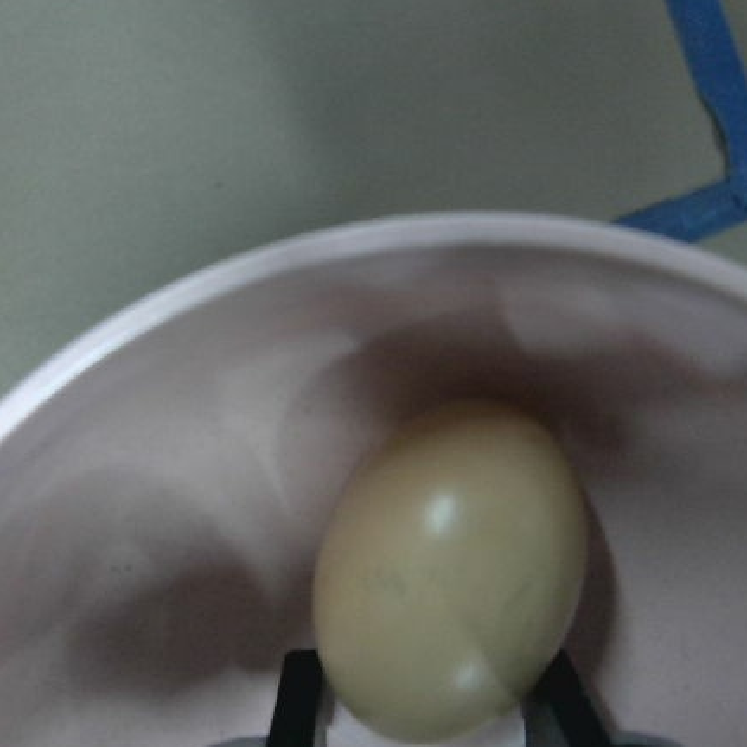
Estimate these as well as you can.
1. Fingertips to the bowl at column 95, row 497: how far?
approx. 76 mm
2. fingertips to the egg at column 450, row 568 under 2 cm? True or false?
false
